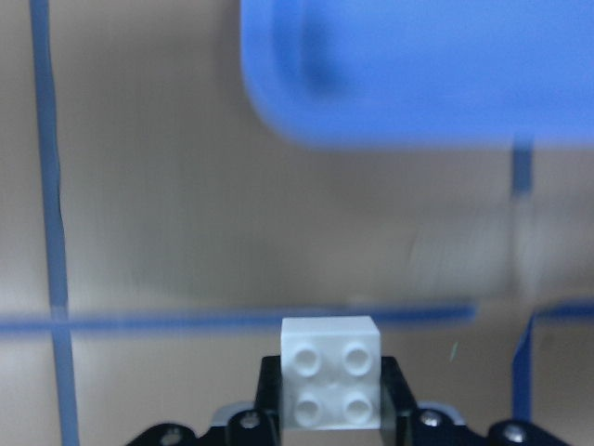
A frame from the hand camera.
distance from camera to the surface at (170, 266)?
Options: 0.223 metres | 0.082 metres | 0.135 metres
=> 0.223 metres
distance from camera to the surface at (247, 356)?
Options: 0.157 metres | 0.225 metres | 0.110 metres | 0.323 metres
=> 0.225 metres
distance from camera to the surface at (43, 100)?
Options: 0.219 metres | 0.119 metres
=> 0.219 metres
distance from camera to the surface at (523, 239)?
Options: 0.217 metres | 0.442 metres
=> 0.217 metres
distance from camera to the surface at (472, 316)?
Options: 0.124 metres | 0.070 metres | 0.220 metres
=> 0.220 metres
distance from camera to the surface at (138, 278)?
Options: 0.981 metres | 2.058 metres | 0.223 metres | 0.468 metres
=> 0.223 metres
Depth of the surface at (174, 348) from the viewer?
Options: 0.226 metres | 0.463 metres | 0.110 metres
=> 0.226 metres
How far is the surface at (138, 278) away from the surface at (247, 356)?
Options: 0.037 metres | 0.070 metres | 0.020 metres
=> 0.070 metres
